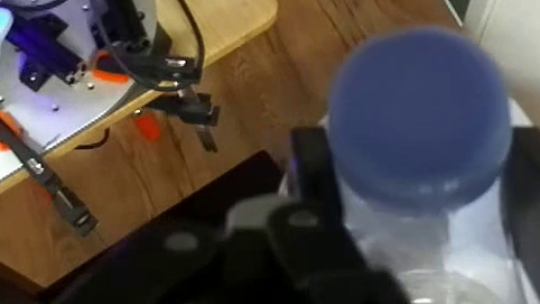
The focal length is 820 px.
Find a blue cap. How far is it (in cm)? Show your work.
Pixel: (418, 128)
Edge pixels: (420, 28), (420, 212)
Span in pixels = 212 - 28 = 184 px
True span ~ 3.6 cm
Depth = focal length * true span / span in pixels = 820 * 3.6 / 184 = 16.0 cm
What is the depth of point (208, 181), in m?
1.66
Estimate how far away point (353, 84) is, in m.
0.16
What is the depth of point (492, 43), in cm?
121.8
